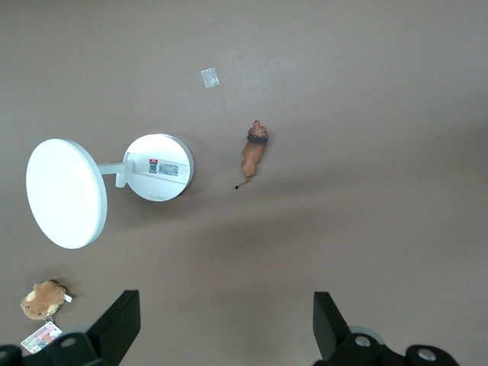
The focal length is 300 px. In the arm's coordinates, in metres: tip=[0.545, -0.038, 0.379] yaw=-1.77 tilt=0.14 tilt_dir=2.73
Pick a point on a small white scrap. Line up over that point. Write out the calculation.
Small white scrap: at (209, 74)
Where the gripper would land: (246, 175)
Offset right in the picture ≈ -0.061 m
Offset up in the picture ≈ 0.171 m
Picture right, in the arm's axes = (cos(yaw), sin(yaw)) = (cos(-1.77), sin(-1.77)) = (-0.198, -0.980)
Picture up, in the arm's axes = (-sin(yaw), cos(yaw)) = (0.980, -0.198)
Move = offset right · picture right + offset up · picture up = -0.061 · (-0.198, -0.980) + 0.171 · (0.980, -0.198) = (0.180, 0.026) m
Goal = tip + move = (0.545, -0.038) + (0.180, 0.026) = (0.725, -0.012) m
Length of the move = √(0.180² + 0.026²) = 0.182 m
Already lined up (within 0.02 m)? 0.182 ≥ 0.02, so no
